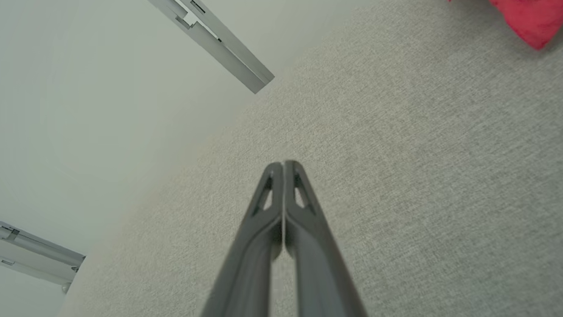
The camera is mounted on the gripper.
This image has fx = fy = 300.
**Question:** So is the surface at (391, 39) further from the camera than 0.11 m, would you say? Yes or no?
**Answer:** yes

**Question:** Straight-line distance, the surface at (96, 258) to the surface at (264, 139)? I need it in meters. Round it.
**Answer:** 0.44

**Question:** If I'm looking through this camera, how far away is the surface at (213, 260)? I need it in meters. Round it.
**Answer:** 0.27

**Question:** How far is the surface at (467, 139) from me, looking through this camera? I need it in meters. Round it.
**Answer:** 0.17

**Question:** Q: distance between the surface at (467, 139) and the surface at (367, 61)? I need it in meters. Round it.
**Answer:** 0.13

